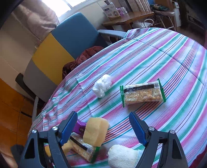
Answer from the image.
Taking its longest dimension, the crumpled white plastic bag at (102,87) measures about 7 cm.
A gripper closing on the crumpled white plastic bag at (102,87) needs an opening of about 4 cm.
